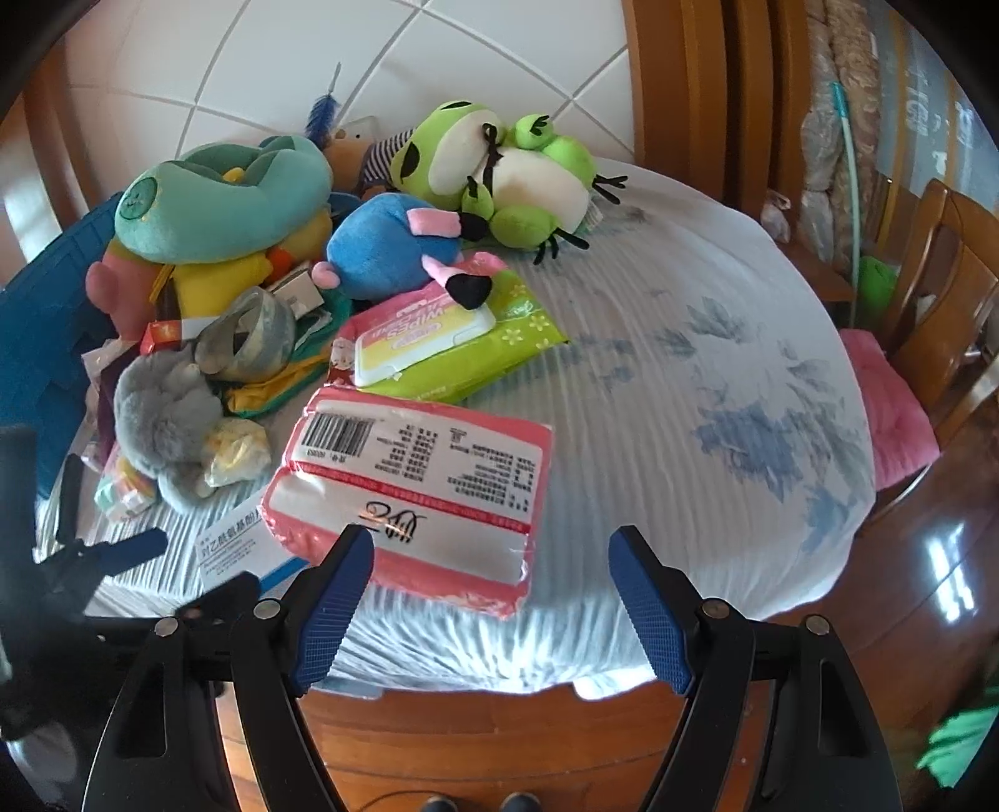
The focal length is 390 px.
| depth reading for the green frog plush @ (493,175) (m) | 0.321 |
| nearer to lens (the pink tissue pack @ (412,488) / the blue plush @ (393,247)) | pink tissue pack |
| the pink tissue pack @ (412,488) grasp width (m) | 0.076 |
| Distance (the grey plush @ (165,406), the blue plush @ (393,247)) (m) | 0.209 |
